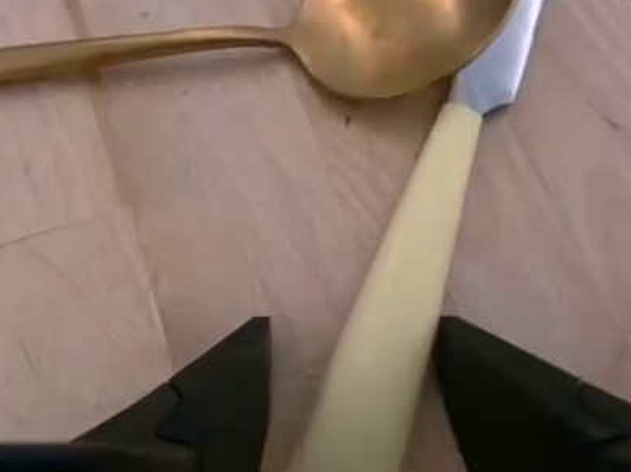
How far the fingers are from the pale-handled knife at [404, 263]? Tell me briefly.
From the fingertips, the distance to the pale-handled knife at [404, 263] comes to 2.4 cm.
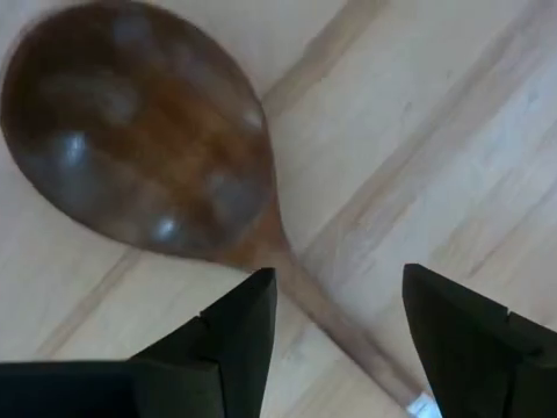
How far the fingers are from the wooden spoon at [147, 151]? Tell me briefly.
From the fingertips, the distance to the wooden spoon at [147, 151] comes to 6.4 cm.
